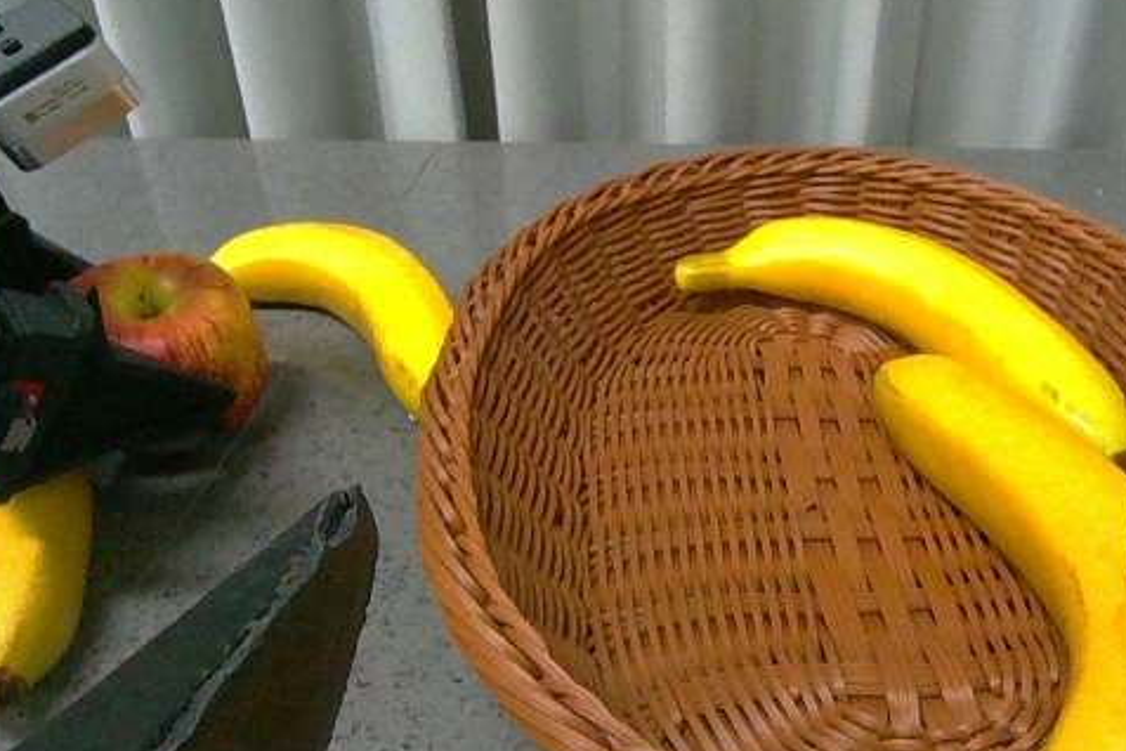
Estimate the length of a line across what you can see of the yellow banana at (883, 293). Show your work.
Real size ≈ 16.0 cm
Opposite edges: (742, 239), (1115, 383)
Size in pixels = sqrt((1115 - 742)^2 + (383 - 239)^2) = 400 px
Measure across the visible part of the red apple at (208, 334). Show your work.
Real size ≈ 6.8 cm
Opposite edges: (110, 262), (265, 377)
Size in pixels = sqrt((265 - 110)^2 + (377 - 262)^2) = 193 px
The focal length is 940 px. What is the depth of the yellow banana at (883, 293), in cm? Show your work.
Distance from the camera = focal length * real size / size in pixels = 940 * 16.0 / 400 = 37.6 cm
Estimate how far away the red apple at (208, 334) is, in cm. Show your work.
Distance from the camera = focal length * real size / size in pixels = 940 * 6.8 / 193 = 33.1 cm
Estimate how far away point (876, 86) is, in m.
0.64
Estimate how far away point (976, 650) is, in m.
0.26
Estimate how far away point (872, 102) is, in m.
0.64
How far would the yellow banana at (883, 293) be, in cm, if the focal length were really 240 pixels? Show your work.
Distance from the camera = focal length * real size / size in pixels = 240 * 16.0 / 400 = 9.6 cm
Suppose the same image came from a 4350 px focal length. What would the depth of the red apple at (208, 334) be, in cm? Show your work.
Distance from the camera = focal length * real size / size in pixels = 4350 * 6.8 / 193 = 153.3 cm
